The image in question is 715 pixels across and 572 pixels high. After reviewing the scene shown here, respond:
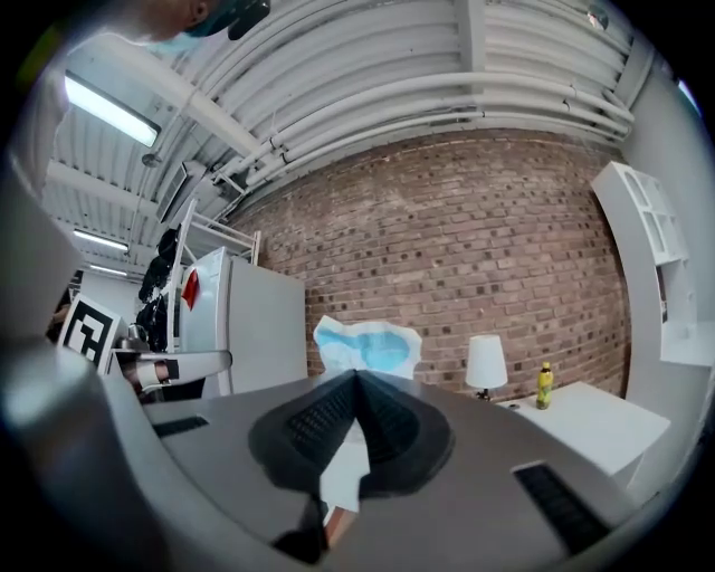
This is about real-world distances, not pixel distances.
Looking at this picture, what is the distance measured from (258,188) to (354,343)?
212.8cm

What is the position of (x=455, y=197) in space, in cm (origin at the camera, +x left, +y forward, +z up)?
(-56.6, 85.0, 53.6)

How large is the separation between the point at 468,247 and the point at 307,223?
1.082 meters

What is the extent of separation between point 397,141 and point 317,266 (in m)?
1.166

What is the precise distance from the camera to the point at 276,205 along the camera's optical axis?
1389 millimetres

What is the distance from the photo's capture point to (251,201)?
1583 millimetres

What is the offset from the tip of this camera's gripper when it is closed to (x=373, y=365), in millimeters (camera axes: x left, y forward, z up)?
(-17, 10, -5)

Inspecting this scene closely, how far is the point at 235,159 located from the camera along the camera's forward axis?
1140mm

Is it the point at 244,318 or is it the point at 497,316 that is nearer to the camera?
the point at 244,318

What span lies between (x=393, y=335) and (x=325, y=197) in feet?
4.317

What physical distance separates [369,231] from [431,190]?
1.553 feet

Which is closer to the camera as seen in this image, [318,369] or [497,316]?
[497,316]

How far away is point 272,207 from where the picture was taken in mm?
1410

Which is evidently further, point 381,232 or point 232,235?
point 232,235

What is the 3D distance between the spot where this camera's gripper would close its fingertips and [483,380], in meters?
0.623

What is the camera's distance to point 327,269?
105.6 cm

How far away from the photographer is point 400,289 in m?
0.881

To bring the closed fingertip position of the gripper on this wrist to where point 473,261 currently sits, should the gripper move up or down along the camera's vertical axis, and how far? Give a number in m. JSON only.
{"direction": "up", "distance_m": 0.184}

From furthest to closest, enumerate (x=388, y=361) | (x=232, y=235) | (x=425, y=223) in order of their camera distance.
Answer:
1. (x=232, y=235)
2. (x=425, y=223)
3. (x=388, y=361)

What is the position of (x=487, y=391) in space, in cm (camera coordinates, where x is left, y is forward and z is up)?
(-49.0, 49.0, -40.1)

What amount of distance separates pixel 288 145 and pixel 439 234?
136.2 centimetres

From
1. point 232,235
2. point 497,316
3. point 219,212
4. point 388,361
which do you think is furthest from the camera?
point 219,212

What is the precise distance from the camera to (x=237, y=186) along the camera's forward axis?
50.16 inches

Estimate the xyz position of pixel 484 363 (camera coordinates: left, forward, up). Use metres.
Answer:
(-0.435, 0.479, -0.268)

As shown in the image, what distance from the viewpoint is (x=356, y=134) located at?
0.978 metres

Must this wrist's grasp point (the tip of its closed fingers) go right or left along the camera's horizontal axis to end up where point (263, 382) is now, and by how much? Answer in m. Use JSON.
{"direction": "left", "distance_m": 0.415}

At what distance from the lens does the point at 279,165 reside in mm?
1141
